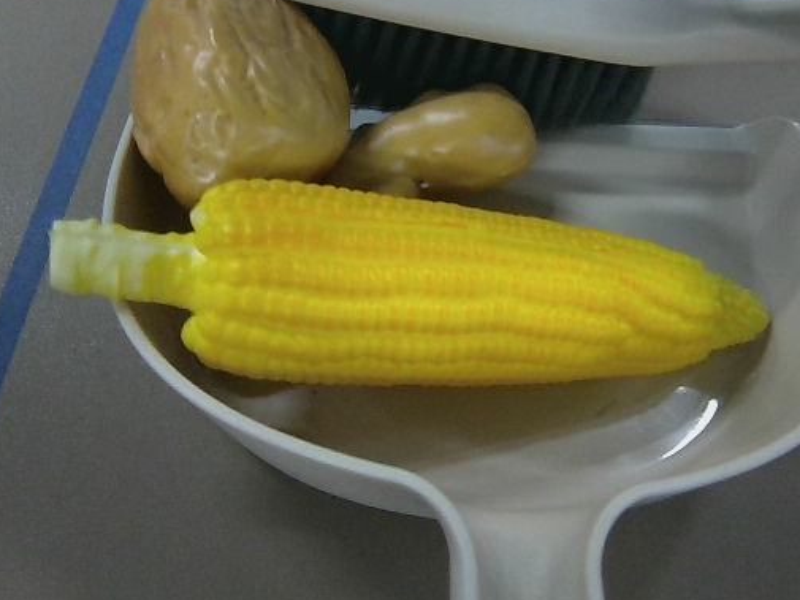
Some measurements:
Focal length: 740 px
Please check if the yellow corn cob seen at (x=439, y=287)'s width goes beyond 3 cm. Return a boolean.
true
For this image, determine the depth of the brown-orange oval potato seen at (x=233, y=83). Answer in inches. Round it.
Estimated at 7 in.
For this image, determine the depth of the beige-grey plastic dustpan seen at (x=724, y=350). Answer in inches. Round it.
The camera is 10 in from the beige-grey plastic dustpan seen at (x=724, y=350).
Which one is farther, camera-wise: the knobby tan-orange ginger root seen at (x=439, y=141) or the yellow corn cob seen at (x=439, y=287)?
The farther one is the knobby tan-orange ginger root.
